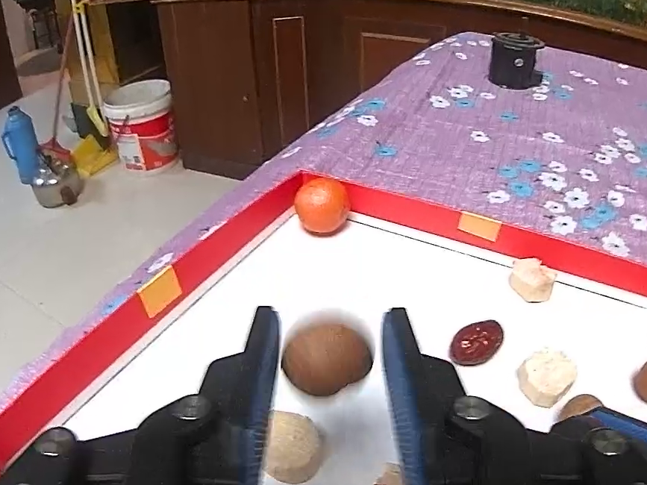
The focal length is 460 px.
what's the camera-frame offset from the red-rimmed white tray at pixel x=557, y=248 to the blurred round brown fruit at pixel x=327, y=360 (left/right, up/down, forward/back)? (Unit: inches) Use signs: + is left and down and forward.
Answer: [+5.3, +0.6, -5.3]
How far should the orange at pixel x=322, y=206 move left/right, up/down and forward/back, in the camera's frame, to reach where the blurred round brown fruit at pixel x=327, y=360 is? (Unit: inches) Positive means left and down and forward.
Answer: [-0.1, +1.6, -6.6]
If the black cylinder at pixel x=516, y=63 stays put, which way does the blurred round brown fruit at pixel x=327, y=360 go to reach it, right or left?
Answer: right
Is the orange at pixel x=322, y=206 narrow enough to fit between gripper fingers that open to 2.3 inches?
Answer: yes
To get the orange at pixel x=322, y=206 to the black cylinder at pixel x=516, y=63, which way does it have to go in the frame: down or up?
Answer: up
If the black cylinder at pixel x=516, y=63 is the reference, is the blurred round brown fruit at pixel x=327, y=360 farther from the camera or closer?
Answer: closer
